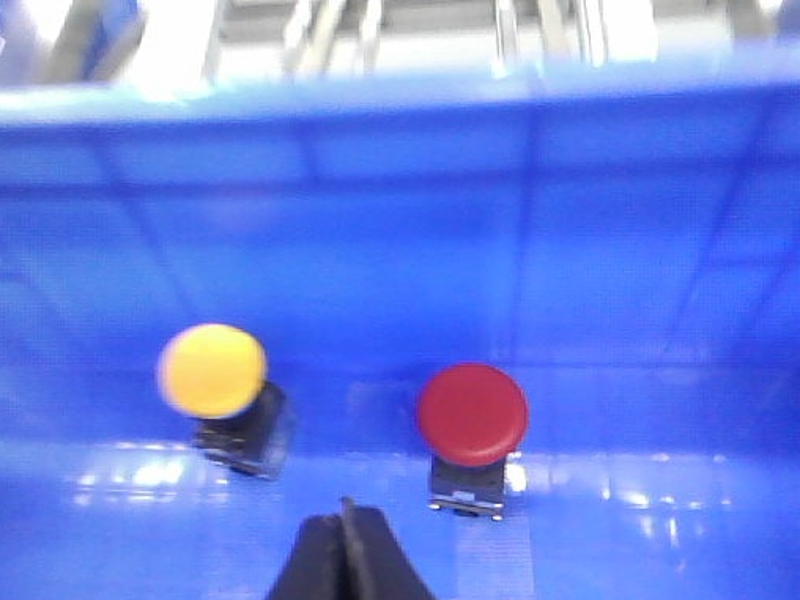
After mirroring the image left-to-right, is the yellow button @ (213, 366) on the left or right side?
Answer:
right
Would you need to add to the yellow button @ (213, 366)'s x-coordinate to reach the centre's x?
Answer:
yes
